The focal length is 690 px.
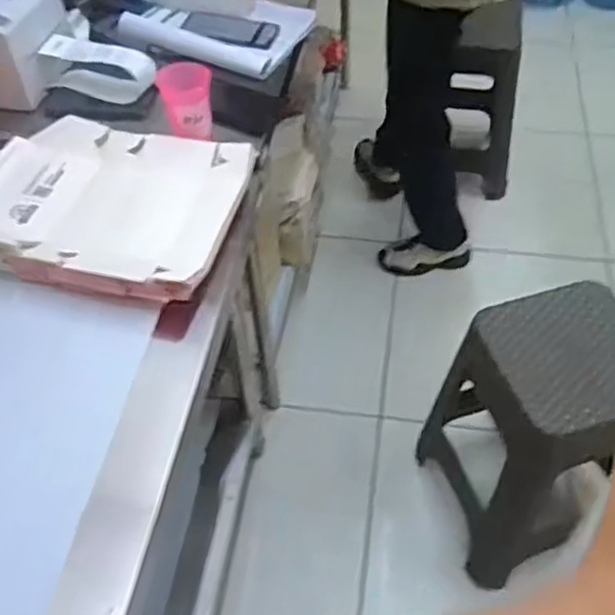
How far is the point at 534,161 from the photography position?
2147 millimetres

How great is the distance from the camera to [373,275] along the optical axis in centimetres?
197.6

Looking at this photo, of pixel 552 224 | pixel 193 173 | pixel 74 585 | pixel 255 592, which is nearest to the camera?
pixel 74 585

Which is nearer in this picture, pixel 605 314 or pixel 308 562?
pixel 605 314

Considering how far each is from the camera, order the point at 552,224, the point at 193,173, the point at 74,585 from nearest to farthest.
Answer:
the point at 74,585
the point at 193,173
the point at 552,224

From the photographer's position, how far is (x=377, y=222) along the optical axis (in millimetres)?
2096

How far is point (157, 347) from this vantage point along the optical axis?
864mm

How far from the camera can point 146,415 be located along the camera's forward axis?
31.30 inches

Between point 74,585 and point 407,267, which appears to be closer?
point 74,585

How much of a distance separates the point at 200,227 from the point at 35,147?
0.317 meters

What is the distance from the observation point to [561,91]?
2.226 m

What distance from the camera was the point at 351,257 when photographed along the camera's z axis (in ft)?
6.645

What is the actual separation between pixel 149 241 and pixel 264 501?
0.797m

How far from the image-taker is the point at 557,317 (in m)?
1.227

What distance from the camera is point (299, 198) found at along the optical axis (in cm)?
169.3

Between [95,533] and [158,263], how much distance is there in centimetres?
34.8

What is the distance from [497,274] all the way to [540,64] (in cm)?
73.9

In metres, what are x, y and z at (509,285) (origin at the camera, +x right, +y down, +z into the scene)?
(0.592, -0.063, 2.022)

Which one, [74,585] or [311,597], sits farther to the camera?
[311,597]

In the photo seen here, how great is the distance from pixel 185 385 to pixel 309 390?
93.3 centimetres

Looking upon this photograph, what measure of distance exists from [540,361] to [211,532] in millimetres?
715

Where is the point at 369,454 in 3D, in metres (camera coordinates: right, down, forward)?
(0.145, 0.346, 1.635)

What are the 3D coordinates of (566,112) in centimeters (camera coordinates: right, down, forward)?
(84.4, -63.6, 223.6)
